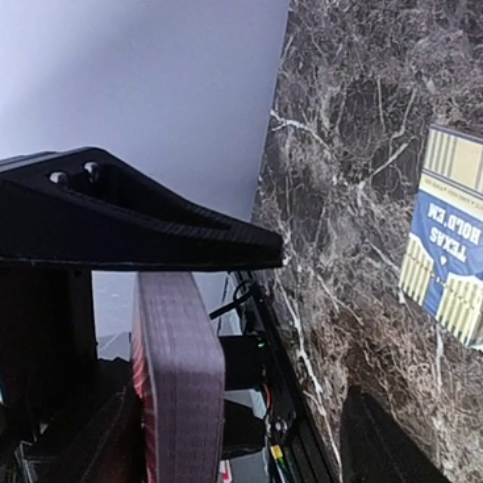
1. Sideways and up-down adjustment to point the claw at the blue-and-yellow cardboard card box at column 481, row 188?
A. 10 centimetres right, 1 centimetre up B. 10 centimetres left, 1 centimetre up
A. 10 centimetres right, 1 centimetre up
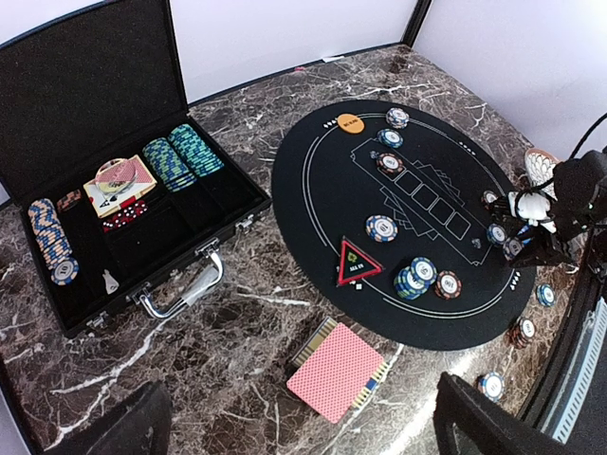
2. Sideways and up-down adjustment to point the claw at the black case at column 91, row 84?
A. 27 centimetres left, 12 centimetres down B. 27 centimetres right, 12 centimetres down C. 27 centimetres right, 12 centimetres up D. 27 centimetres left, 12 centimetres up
D. 27 centimetres left, 12 centimetres up
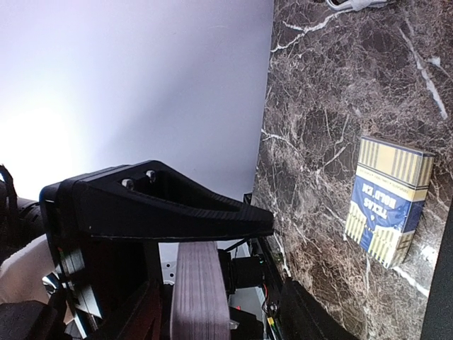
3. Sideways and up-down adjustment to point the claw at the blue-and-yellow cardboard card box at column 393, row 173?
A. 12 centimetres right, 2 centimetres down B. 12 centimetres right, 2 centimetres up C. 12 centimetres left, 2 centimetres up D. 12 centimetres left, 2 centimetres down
B. 12 centimetres right, 2 centimetres up
